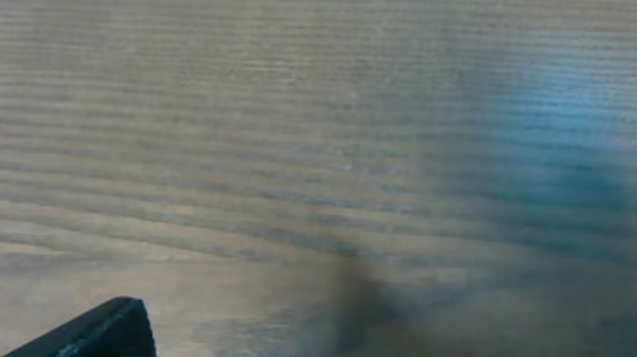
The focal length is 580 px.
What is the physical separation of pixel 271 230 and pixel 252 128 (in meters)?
0.042

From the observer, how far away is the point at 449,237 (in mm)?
190

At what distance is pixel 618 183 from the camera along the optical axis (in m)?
0.186

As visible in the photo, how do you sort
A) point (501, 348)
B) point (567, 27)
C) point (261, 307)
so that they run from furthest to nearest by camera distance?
point (567, 27) → point (261, 307) → point (501, 348)

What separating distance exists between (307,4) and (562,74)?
4.27 inches

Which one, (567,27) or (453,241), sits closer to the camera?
(453,241)

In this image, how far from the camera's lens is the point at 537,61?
21.2 cm

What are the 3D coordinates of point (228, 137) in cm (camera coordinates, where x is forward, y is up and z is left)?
(22.3, 1.6, 3.2)

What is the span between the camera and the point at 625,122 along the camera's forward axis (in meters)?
0.194

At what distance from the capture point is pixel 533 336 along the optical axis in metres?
0.172

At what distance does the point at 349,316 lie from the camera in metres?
0.186

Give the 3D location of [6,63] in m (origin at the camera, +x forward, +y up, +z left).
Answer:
(0.258, 0.048, 0.126)

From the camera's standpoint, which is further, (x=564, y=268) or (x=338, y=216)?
(x=338, y=216)

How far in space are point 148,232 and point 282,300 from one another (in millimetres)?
54

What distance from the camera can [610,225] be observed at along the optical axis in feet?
0.592

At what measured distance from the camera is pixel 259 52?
0.237 m

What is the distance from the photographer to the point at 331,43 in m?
0.233

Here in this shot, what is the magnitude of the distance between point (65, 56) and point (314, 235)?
5.32 inches

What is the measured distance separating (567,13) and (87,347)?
0.206m

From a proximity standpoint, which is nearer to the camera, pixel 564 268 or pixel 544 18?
pixel 564 268

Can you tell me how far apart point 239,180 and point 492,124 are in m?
0.093

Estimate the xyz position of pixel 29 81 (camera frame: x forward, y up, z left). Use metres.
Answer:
(0.252, 0.040, 0.114)

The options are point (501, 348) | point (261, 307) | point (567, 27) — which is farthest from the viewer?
point (567, 27)
